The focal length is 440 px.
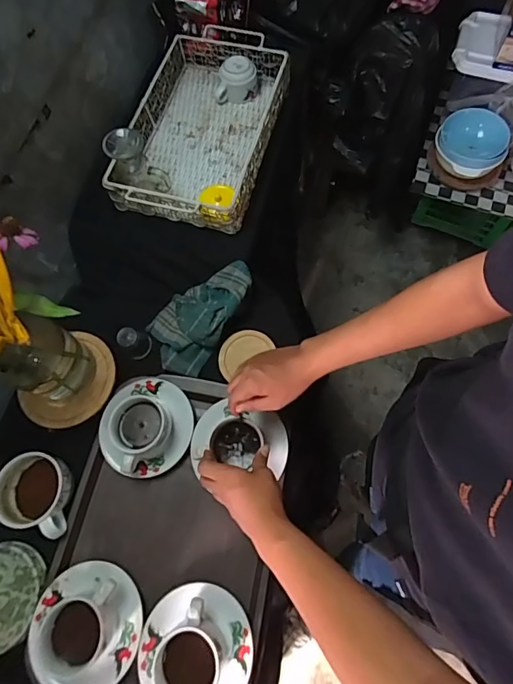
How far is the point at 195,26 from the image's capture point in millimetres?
827

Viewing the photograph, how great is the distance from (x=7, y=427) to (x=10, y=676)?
1.060 ft

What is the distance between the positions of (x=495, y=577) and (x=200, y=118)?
87.4 centimetres

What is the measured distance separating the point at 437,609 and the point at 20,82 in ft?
2.54

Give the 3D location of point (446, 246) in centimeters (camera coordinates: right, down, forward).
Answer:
(67.3, -34.7, 148.7)

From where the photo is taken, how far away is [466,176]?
1.09 metres

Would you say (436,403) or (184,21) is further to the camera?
(184,21)

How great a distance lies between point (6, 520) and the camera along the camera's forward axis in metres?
0.66

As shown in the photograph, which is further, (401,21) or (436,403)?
(401,21)

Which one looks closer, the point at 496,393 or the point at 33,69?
the point at 496,393

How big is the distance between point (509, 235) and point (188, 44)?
0.80 meters

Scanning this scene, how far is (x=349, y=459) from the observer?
131.4 centimetres

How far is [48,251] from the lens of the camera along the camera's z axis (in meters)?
0.78

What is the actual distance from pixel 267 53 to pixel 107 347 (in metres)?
0.65

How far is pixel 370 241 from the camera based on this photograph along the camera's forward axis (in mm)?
1527

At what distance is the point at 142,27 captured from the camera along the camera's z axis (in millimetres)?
851

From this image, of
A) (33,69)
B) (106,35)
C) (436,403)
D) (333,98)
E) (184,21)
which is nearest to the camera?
(436,403)

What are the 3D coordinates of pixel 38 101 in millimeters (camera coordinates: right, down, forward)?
(-335, -375, 639)

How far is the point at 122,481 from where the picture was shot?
0.71 metres

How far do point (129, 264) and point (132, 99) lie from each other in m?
0.38

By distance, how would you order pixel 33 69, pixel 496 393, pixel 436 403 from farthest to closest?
pixel 33 69, pixel 436 403, pixel 496 393

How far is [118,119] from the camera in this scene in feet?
2.78

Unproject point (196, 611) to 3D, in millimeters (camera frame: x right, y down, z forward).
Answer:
(-73, 330, 617)
